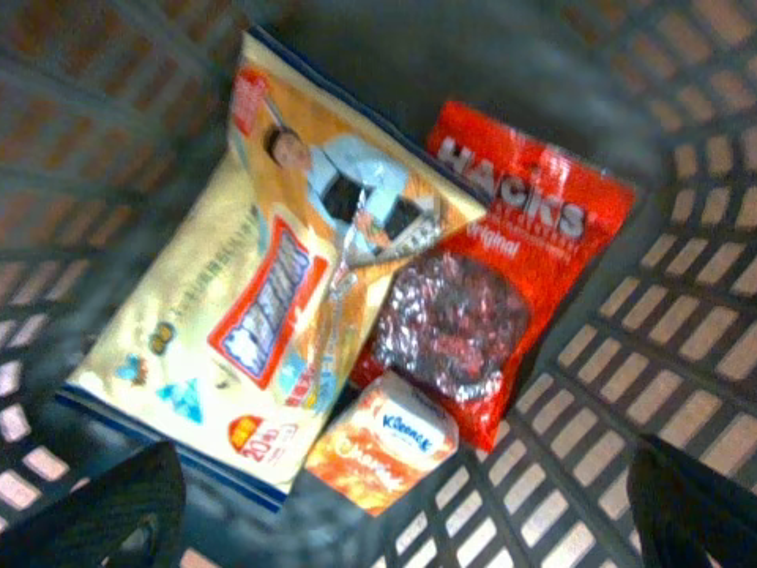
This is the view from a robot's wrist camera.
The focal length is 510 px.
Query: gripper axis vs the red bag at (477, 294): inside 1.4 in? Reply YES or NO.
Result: NO
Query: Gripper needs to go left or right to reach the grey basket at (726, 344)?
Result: right
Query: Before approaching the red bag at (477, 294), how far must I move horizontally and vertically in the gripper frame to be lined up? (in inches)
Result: 1.4 in to the right, then 2.0 in down
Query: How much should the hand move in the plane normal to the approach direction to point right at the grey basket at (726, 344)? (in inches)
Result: 5.1 in to the right, then 1.6 in down
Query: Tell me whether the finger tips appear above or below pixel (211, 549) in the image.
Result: above
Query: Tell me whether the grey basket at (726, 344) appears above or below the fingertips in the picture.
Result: above
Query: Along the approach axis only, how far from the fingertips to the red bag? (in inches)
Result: about 6.7 in
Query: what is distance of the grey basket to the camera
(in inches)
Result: about 8.2 in
